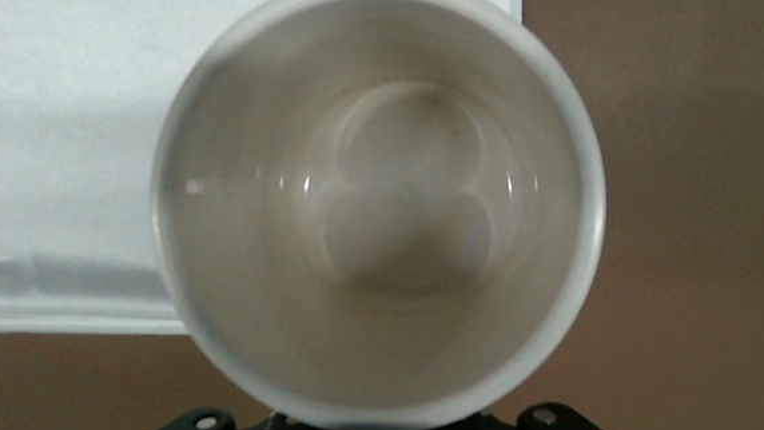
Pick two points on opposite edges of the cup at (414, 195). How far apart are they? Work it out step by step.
Real span ~ 10.4 cm
Opposite edges: (158, 247), (599, 159)
Apparent span = sqrt((599 - 158)**2 + (247 - 159)**2) = 450 px
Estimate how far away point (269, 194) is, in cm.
17.0
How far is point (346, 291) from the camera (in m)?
0.19
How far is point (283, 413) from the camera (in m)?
0.12
